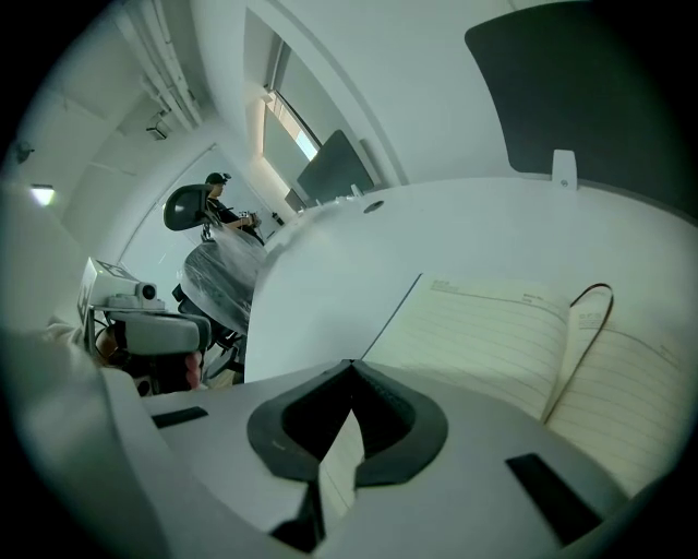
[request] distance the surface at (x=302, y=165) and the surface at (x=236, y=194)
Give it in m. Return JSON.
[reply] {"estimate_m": 1.405}
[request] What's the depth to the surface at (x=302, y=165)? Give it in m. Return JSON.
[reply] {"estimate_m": 1.361}
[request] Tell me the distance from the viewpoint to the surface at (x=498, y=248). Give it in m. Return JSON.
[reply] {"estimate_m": 0.153}
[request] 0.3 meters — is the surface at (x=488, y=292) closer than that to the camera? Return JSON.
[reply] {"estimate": true}
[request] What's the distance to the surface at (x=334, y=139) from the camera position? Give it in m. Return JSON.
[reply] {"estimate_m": 0.474}
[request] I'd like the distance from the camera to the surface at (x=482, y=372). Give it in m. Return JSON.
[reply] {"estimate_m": 0.098}
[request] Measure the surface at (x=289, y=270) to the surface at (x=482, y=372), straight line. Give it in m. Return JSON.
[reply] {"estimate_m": 0.515}
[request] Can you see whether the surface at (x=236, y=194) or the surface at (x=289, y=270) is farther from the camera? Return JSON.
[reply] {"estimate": "surface at (x=236, y=194)"}
